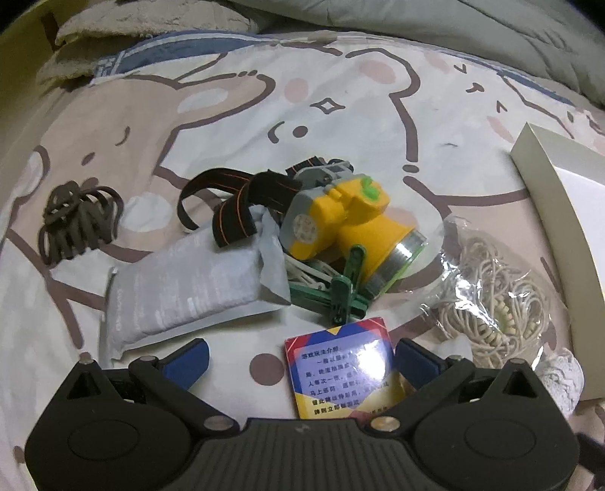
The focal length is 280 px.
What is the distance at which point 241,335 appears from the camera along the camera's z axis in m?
0.172

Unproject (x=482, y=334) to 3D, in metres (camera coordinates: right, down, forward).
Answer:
(0.107, 0.035, 0.137)

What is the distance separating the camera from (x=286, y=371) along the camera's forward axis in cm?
16.3

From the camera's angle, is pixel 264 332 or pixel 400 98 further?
pixel 400 98

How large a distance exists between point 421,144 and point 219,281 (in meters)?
0.219

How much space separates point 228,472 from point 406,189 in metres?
0.224

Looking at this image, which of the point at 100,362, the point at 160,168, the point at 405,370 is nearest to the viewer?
the point at 405,370

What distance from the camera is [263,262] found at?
6.08 inches

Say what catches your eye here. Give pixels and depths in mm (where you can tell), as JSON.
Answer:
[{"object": "beige fuzzy pillow", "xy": [125, 30]}, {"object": "sheet", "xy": [340, 125], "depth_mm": 243}]

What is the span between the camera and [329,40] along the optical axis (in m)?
0.285

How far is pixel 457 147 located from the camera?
22.8 centimetres

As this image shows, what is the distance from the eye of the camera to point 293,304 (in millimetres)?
180

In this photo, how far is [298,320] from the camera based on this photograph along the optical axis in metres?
0.176

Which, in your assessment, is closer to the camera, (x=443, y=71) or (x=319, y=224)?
(x=319, y=224)

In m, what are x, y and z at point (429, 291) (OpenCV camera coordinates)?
(0.087, 0.011, 0.174)

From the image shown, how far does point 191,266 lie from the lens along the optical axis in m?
0.164

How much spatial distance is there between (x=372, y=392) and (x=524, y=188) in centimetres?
25.2

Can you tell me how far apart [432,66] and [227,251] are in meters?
0.357
